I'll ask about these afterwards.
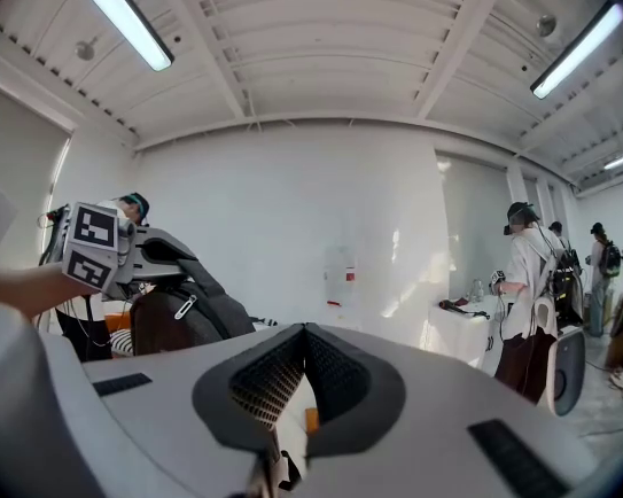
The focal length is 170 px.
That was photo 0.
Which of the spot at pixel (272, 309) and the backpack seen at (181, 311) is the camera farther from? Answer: the spot at pixel (272, 309)
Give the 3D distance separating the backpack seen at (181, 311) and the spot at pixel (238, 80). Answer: 2.01 meters
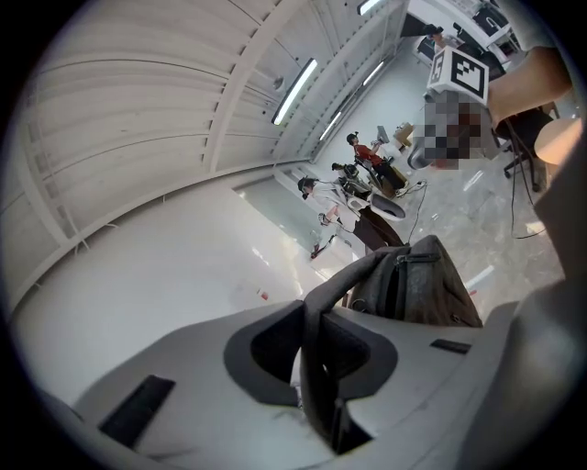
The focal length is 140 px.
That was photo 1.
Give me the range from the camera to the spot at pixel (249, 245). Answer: 1.55 meters
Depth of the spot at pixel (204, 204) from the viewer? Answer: 1.54 meters
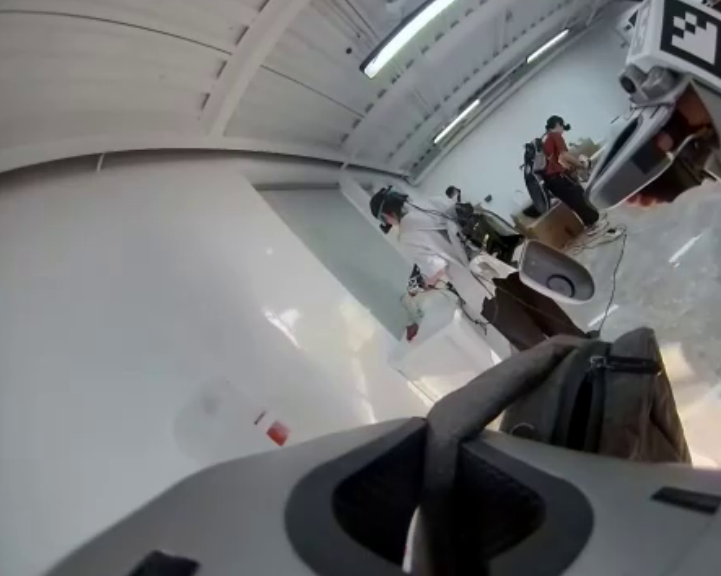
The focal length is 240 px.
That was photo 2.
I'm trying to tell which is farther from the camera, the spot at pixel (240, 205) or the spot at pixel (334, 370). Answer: the spot at pixel (240, 205)
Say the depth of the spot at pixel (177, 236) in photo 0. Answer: 1.59 meters
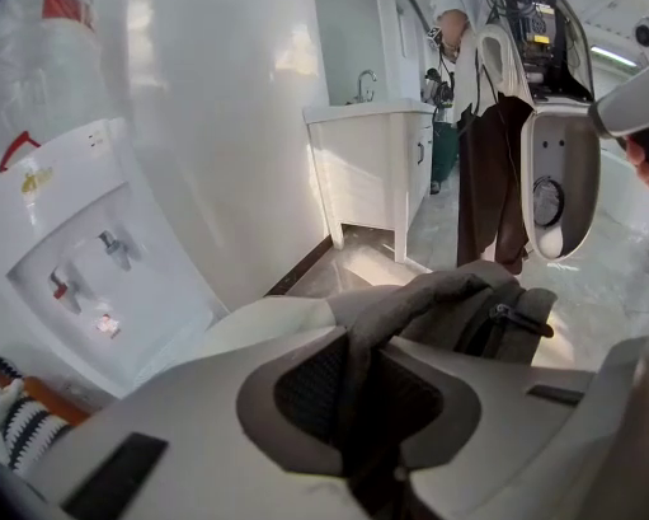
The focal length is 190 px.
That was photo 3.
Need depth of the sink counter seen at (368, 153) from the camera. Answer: 0.72 meters
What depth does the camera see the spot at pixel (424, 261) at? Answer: 0.94 meters
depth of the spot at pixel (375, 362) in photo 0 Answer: 0.07 meters
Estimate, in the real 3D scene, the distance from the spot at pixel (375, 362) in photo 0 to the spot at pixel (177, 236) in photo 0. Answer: 2.13 meters
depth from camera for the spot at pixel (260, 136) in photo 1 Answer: 2.25 meters
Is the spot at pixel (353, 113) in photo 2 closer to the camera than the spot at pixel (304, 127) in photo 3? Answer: nope
